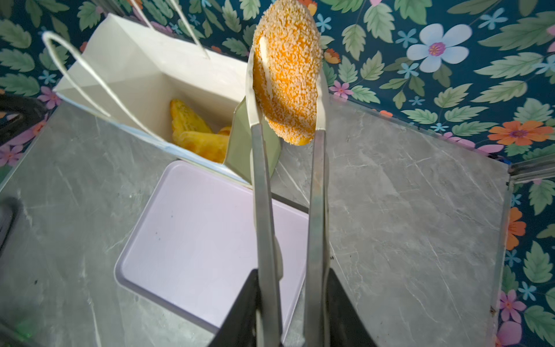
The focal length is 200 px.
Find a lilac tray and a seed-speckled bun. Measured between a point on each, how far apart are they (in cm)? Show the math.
Lilac tray: at (186, 263), depth: about 41.7 cm
Seed-speckled bun: at (288, 51), depth: about 14.1 cm
Gap across the image: about 35.0 cm
Depth gap = 41.7 - 14.1 = 27.6 cm
Straight-line distance = sqrt(gap across the image^2 + depth gap^2) = sqrt(35.0^2 + 27.6^2) = 44.6 cm
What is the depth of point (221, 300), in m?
0.400
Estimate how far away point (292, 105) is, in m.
0.151
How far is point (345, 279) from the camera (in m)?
0.410
